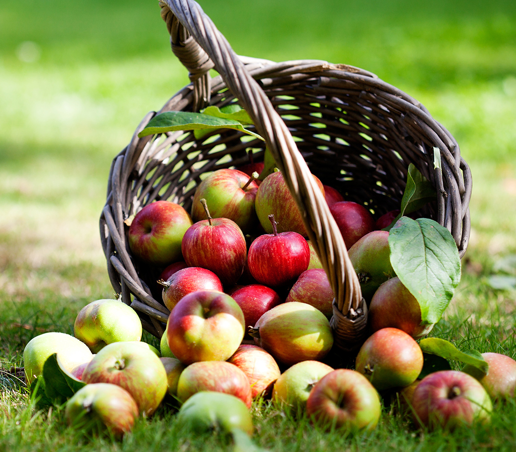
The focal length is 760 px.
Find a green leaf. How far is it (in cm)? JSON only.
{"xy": [190, 123], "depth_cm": 79.1}
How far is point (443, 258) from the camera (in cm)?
68.5
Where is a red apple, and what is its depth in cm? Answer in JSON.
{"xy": [216, 247], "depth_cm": 79.8}
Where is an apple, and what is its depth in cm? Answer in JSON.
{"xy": [130, 373], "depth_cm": 64.6}
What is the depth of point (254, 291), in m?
0.767
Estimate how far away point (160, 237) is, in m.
0.837
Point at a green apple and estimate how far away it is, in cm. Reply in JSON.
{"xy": [51, 346], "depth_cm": 71.1}
